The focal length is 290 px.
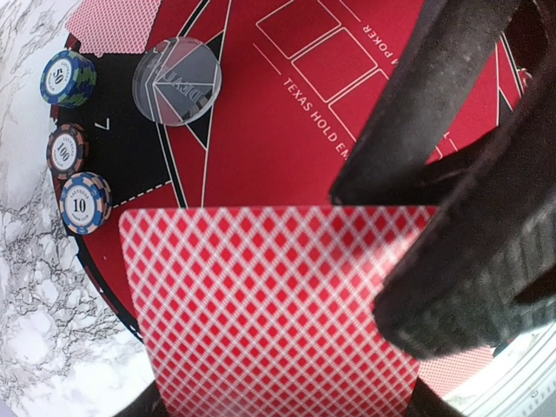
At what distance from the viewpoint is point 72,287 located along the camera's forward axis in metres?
0.197

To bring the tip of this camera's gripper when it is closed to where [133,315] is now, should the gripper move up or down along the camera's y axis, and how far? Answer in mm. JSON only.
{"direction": "down", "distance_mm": 25}

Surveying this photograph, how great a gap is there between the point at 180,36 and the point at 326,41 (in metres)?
0.098

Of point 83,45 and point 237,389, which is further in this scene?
point 83,45

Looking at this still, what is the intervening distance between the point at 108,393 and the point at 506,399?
42.2 cm

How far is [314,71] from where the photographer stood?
0.171m

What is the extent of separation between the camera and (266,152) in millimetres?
179

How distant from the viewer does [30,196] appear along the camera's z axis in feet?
0.611

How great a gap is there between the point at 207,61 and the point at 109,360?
0.833ft

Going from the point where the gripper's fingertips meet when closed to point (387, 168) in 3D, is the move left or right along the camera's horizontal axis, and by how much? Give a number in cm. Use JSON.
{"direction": "right", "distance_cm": 1.7}

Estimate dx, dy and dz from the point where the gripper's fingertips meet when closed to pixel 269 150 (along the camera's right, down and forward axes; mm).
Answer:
(-9, -92, 86)

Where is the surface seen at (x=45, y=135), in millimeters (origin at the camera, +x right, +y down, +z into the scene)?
(-193, -65, 179)

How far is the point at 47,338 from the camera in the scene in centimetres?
20.7

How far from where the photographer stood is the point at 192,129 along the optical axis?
0.580 feet

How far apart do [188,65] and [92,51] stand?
0.089 meters

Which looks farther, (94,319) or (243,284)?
(94,319)

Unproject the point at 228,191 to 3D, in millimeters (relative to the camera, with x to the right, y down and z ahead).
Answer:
(-35, -14, 182)

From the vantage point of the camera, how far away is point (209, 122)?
0.176 metres

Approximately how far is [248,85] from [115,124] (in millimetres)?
97

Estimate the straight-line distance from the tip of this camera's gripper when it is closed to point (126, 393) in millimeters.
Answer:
223

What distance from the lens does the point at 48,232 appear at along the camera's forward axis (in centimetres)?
19.1

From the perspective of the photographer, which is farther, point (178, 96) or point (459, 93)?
point (178, 96)

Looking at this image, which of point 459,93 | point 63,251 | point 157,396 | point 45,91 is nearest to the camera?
point 459,93

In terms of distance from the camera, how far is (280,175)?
181 mm

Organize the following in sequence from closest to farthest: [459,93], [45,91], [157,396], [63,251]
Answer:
[459,93] < [157,396] < [45,91] < [63,251]

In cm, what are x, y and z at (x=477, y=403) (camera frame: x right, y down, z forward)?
(20.1, 19.6, 21.4)

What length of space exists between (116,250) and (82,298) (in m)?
0.065
